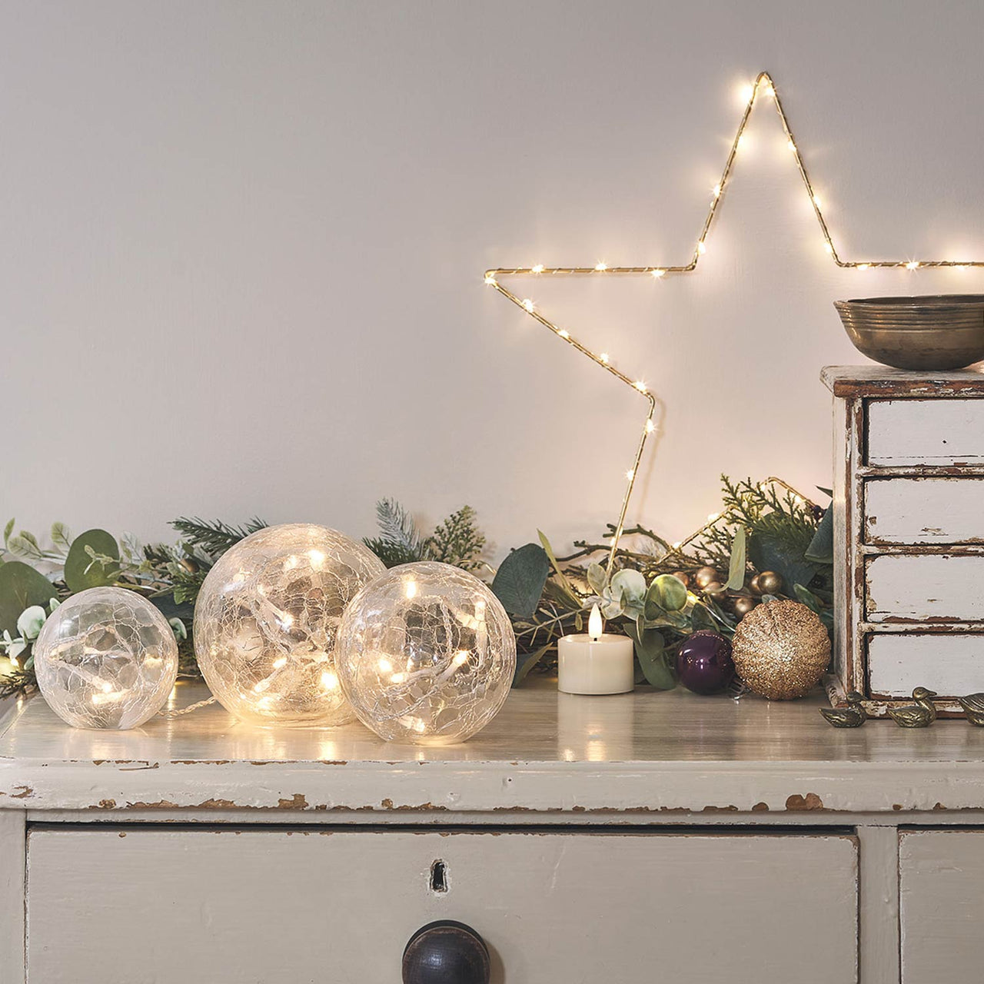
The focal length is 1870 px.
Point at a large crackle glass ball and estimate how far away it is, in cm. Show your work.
Position in the image: (280, 623)
Endpoints: (254, 721), (305, 524)
Size in pixels = sqrt((305 - 254)**2 + (721 - 524)**2) = 203 px
Actual size ~ 14.9 cm
Depth = focal length * actual size / size in pixels = 1870 * 14.9 / 203 = 137.3 cm
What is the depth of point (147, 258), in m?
1.620
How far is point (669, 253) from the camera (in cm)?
162.7
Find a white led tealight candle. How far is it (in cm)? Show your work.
Position in the image: (596, 661)
Endpoints: (557, 658), (633, 663)
Size in pixels = sqrt((633 - 557)**2 + (663 - 658)**2) = 76 px
Actual size ~ 6.1 cm
Depth = focal length * actual size / size in pixels = 1870 * 6.1 / 76 = 150.1 cm
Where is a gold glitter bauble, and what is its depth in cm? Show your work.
Position in the image: (781, 649)
Endpoints: (776, 699), (786, 601)
Size in pixels = sqrt((786 - 776)**2 + (699 - 601)**2) = 99 px
Actual size ~ 7.7 cm
Depth = focal length * actual size / size in pixels = 1870 * 7.7 / 99 = 145.4 cm
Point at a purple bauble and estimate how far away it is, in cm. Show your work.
Position in the image: (705, 663)
Endpoints: (702, 629), (709, 693)
Size in pixels = sqrt((709 - 702)**2 + (693 - 629)**2) = 64 px
Actual size ~ 5.0 cm
Depth = focal length * actual size / size in pixels = 1870 * 5.0 / 64 = 146.1 cm
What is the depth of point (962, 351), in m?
1.398
